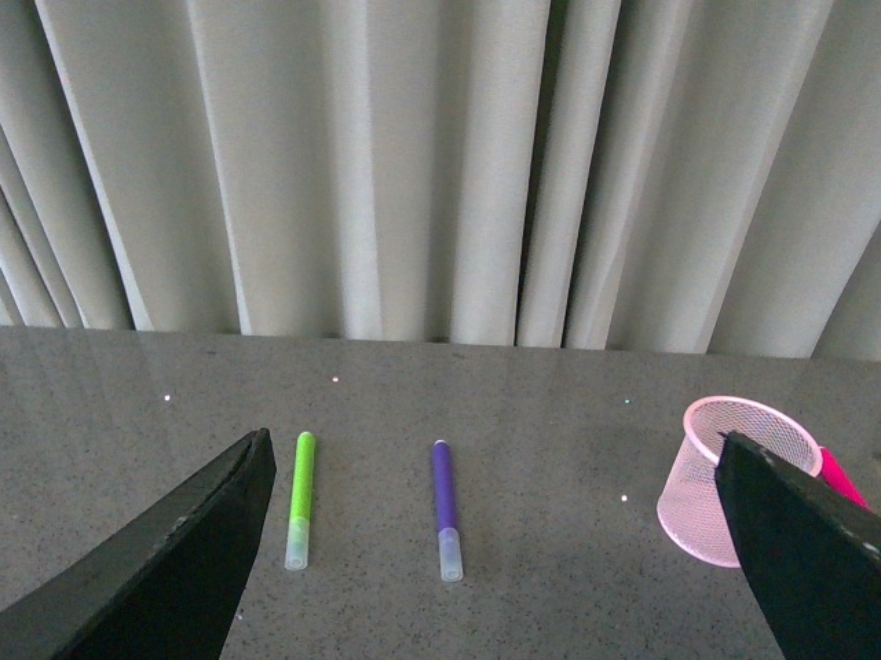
To give the purple pen at <445, 501> more sideways clearance from the green marker at <300, 494>, which way should the purple pen at <445, 501> be slid in the image, right or left?
[A] left
[B] right
Answer: [B] right
Suppose a hand presses on the camera-view left side of the green marker at <300, 494> and shoves it sideways; will the green marker at <300, 494> go toward the gripper or away from the gripper?
[A] toward the gripper
[B] away from the gripper
Answer: [A] toward the gripper
